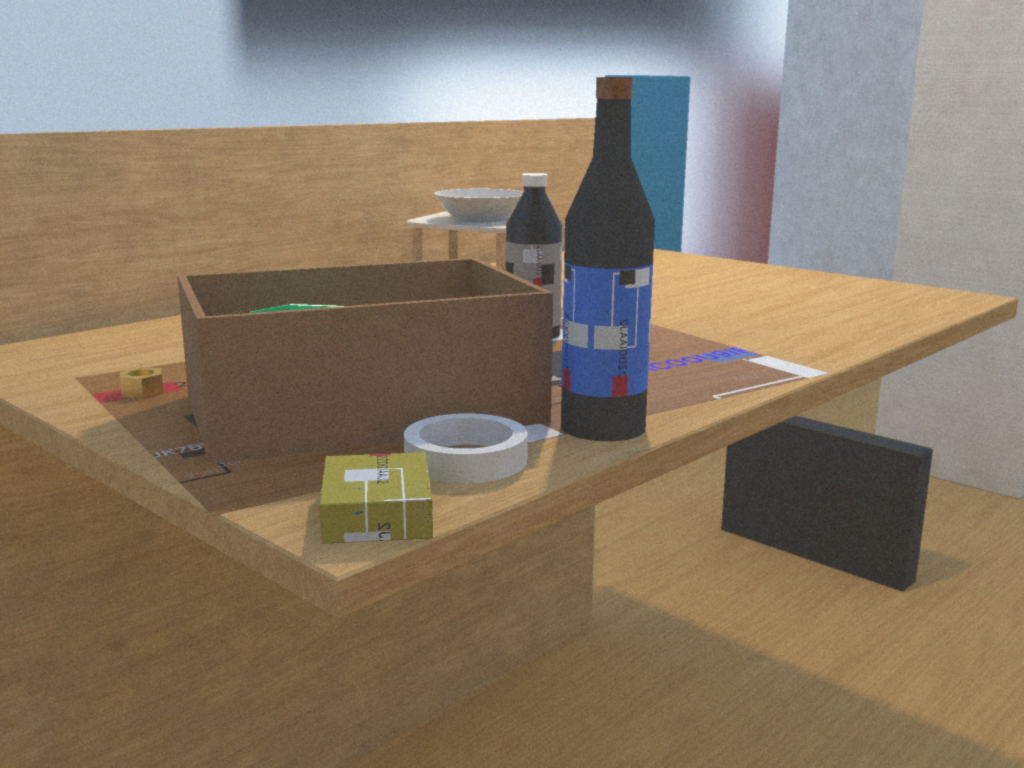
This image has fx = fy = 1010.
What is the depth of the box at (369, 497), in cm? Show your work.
Actual size ≈ 7.4 cm
Edges: (320, 500), (431, 494)
Size in pixels = sqrt((431 - 320)^2 + (500 - 494)^2) = 111 px
Depth = focal length * actual size / size in pixels = 1010 * 7.4 / 111 = 67.3 cm
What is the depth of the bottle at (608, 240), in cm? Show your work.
Actual size ≈ 30.0 cm
Edges: (600, 440), (616, 77)
Size in pixels = sqrt((616 - 600)^2 + (440 - 77)^2) = 363 px
Depth = focal length * actual size / size in pixels = 1010 * 30.0 / 363 = 83.5 cm
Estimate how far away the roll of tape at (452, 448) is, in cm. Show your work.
Actual size ≈ 9.6 cm
Edges: (404, 448), (526, 448)
Size in pixels = 526 - 404 = 122 px
Depth = focal length * actual size / size in pixels = 1010 * 9.6 / 122 = 79.5 cm
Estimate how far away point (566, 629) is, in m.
2.187
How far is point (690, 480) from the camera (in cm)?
308.0
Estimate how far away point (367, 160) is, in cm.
155.4
